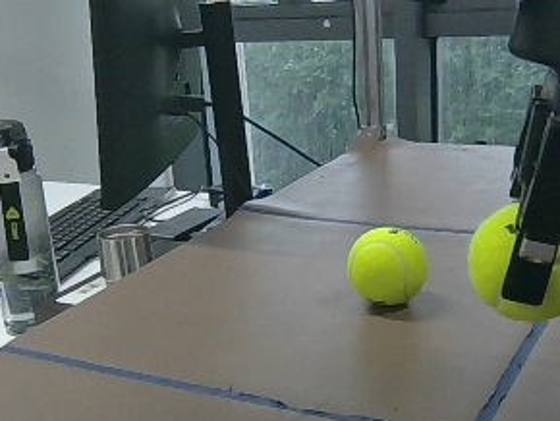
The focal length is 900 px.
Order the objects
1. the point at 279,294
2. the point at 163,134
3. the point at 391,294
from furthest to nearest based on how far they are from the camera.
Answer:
the point at 163,134 → the point at 279,294 → the point at 391,294

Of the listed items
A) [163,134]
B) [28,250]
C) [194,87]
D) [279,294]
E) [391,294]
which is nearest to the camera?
[391,294]

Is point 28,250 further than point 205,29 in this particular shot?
No

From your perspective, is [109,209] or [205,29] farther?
[205,29]

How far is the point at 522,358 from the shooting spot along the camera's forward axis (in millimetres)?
656

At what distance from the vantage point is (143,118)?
1.08 m

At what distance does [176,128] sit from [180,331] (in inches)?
20.33

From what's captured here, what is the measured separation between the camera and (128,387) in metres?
0.66

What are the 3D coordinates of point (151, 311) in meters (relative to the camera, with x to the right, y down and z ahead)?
(-0.115, 0.091, 0.800)

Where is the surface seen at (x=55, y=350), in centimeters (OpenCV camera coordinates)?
(-18.4, 11.5, 72.9)

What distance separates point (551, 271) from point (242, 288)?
1.431 ft

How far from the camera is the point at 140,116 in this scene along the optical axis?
3.507ft

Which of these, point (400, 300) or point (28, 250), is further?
point (28, 250)

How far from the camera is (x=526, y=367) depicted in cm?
63.8

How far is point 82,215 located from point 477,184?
0.62 meters

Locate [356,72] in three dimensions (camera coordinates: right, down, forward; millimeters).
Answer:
(114, -205, 1360)

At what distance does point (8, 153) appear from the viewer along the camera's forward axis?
964 millimetres

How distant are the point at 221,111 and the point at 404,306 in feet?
1.76

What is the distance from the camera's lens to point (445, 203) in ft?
3.45

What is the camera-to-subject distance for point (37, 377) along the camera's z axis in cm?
68.3

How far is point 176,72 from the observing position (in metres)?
1.21

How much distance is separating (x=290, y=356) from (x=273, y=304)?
0.361 feet

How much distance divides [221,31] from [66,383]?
2.115ft
